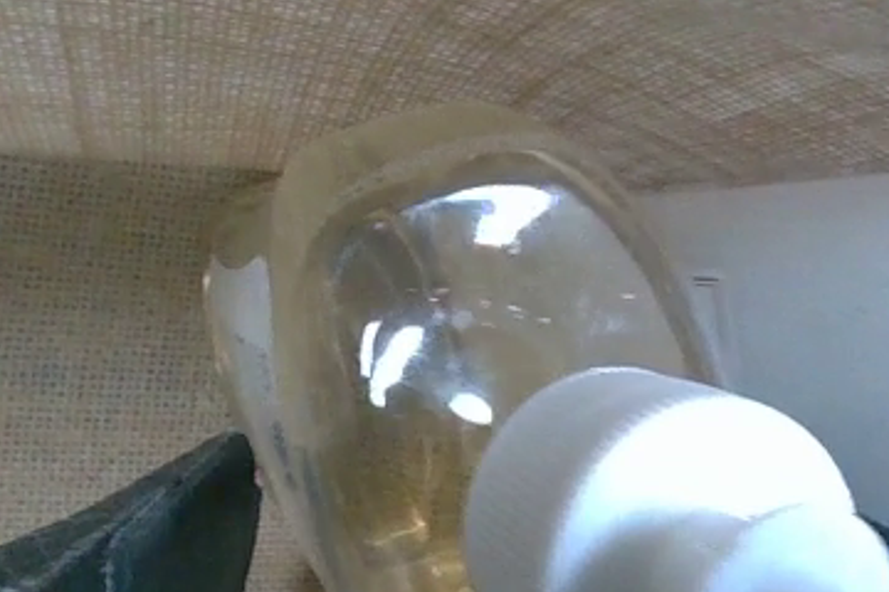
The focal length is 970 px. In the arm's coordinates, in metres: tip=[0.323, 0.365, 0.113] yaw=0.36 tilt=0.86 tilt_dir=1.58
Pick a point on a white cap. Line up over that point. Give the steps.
White cap: pixel (680, 571)
Spot straight below the gripper: (359, 375)
Gap right in the image ≈ -0.012 m, after correcting for the viewing angle (in raw pixels, the point is right of the landing spot)
Gap up in the image ≈ 0.005 m, after correcting for the viewing angle (in raw pixels, the point is below the landing spot)
Image right, in the arm's axes = (cos(yaw), sin(yaw)) = (cos(0.36), sin(0.36)) = (0.936, 0.352)
Image up, in the arm's axes = (-sin(yaw), cos(yaw)) = (-0.352, 0.936)
Move = gap right * image right + gap up * image up = -0.012 * (0.936, 0.352) + 0.005 * (-0.352, 0.936) = (-0.013, 0.000) m
Target = tip + move = (0.323, 0.365) + (-0.013, 0.000) = (0.310, 0.365) m
Length of the move = sqrt((-0.013)^2 + 0.000^2) = 0.013 m
Already lined up (within 0.02 m)? 0.013 < 0.02, so yes
